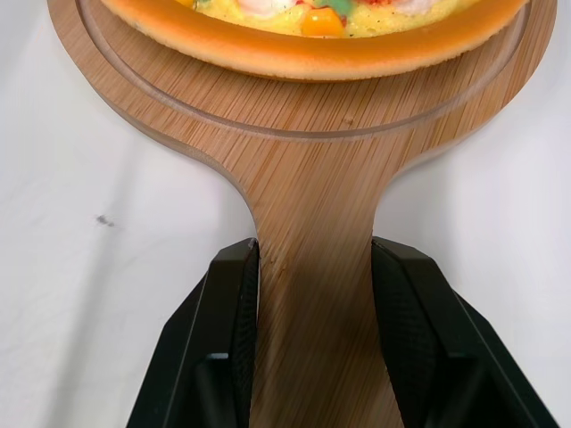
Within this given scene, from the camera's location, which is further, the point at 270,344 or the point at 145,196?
the point at 145,196

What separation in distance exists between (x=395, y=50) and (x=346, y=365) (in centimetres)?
8.4

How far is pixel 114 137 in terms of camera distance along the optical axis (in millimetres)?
122

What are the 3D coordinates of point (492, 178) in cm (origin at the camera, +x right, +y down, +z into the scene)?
(7.2, -1.3, 12.2)

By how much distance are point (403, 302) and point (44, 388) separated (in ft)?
0.323

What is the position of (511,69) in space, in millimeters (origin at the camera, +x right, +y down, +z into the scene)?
(74, -48, 115)

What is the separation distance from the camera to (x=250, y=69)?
9.5cm

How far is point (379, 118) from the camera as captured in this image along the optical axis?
105 mm

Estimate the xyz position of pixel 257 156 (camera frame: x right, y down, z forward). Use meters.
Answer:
(-0.009, -0.017, 0.102)

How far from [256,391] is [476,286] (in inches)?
2.90

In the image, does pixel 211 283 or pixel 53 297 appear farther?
pixel 53 297

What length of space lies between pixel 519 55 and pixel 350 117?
0.065 metres

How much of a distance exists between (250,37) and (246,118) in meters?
0.022

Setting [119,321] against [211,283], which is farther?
[119,321]

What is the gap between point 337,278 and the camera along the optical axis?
0.092 meters

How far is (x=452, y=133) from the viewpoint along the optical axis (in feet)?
0.352

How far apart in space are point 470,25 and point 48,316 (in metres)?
0.153

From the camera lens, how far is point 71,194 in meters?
0.112

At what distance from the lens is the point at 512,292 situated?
0.108m

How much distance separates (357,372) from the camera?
3.37 inches

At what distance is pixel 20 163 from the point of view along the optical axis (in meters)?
0.114
